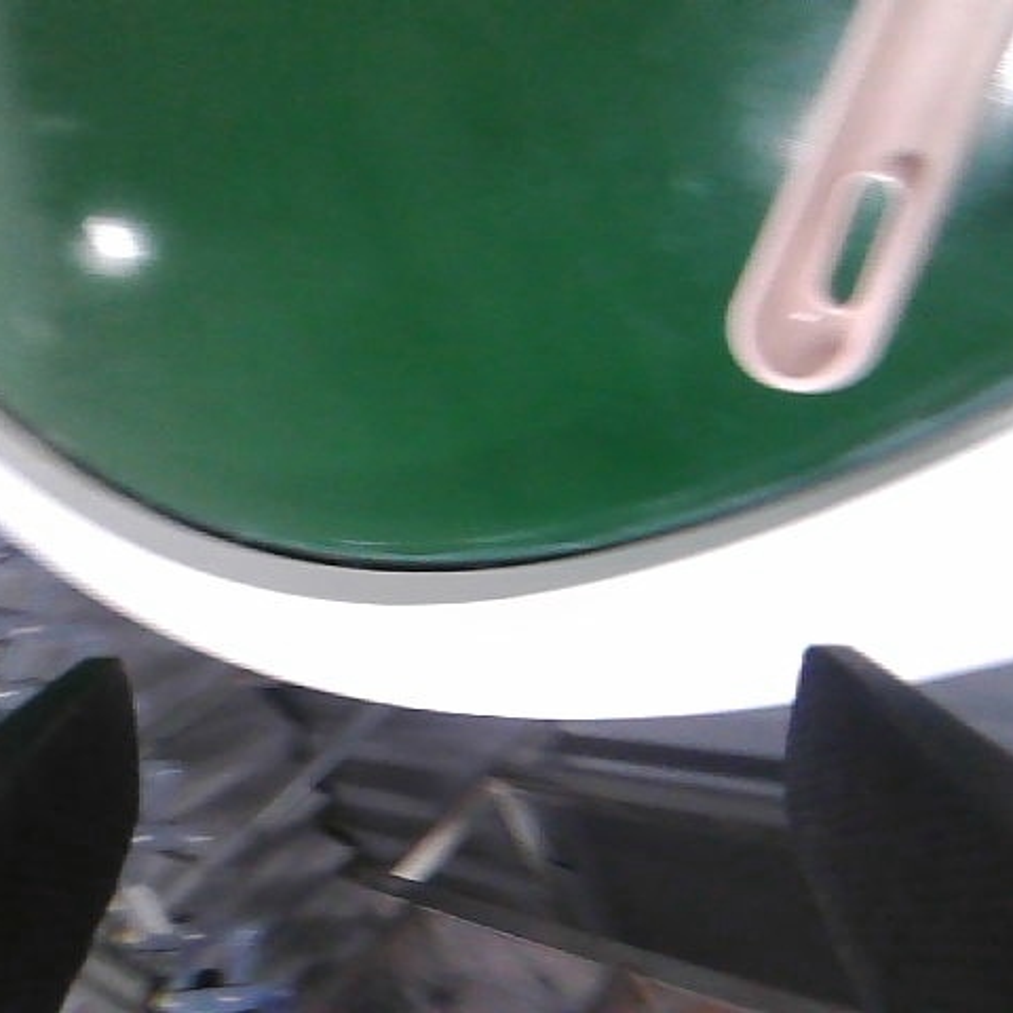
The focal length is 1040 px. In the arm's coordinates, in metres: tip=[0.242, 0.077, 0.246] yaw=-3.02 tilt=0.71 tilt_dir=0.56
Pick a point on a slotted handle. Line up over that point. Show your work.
Slotted handle: at (895, 117)
Spot straight below the gripper: (895, 278)
Gap right in the picture ≈ -0.012 m
Gap up in the picture ≈ 0.028 m
Picture right, in the arm's axes = (cos(yaw), sin(yaw)) = (cos(-3.02), sin(-3.02)) = (-0.993, -0.121)
Picture up, in the arm's axes = (-sin(yaw), cos(yaw)) = (0.121, -0.993)
Move = gap right × picture right + gap up × picture up = -0.012 × (-0.993, -0.121) + 0.028 × (0.121, -0.993) = (0.015, -0.026) m
New position = tip + move = (0.242, 0.077) + (0.015, -0.026) = (0.257, 0.051) m
Distance to move = √(0.015² + (-0.026)²) = 0.030 m
Lined up already (within 0.02 m)? 0.030 ≥ 0.02, so no
